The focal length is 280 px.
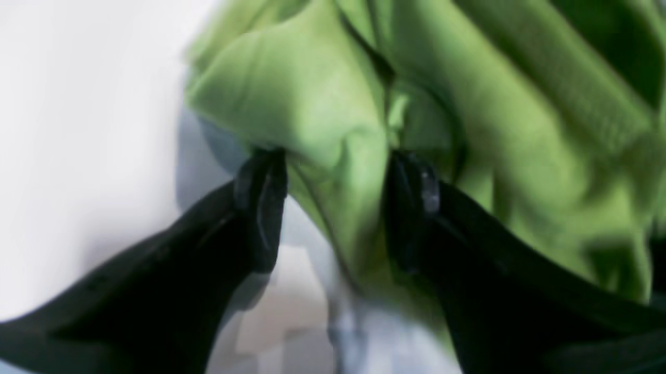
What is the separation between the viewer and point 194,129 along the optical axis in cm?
11.4

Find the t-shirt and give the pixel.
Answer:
(312,104)
